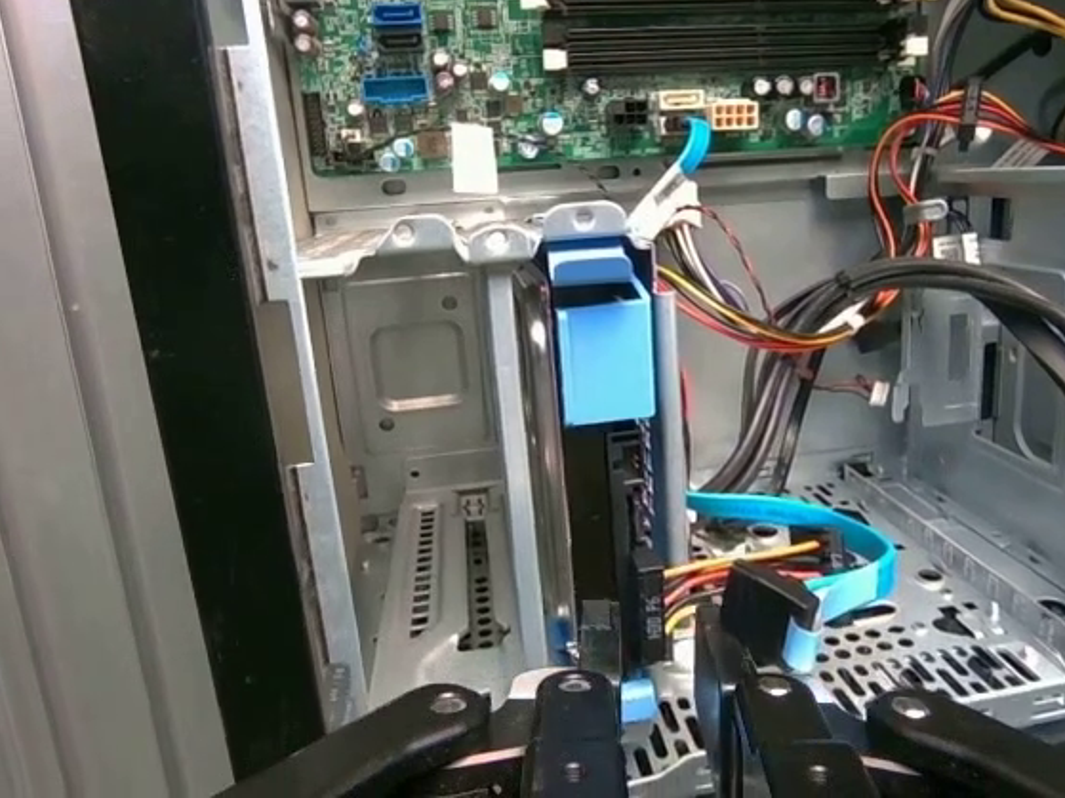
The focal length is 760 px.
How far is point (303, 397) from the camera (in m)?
0.14
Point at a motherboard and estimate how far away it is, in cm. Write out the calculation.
Location: (572, 18)
Edges: (288, 29), (919, 29)
Apparent span = 919 - 288 = 631 px
Actual span ≈ 23.4 cm
Depth = focal length × actual span / apparent span = 760 × 23.4 / 631 = 28.2 cm
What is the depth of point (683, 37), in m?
0.29
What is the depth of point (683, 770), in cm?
17.8
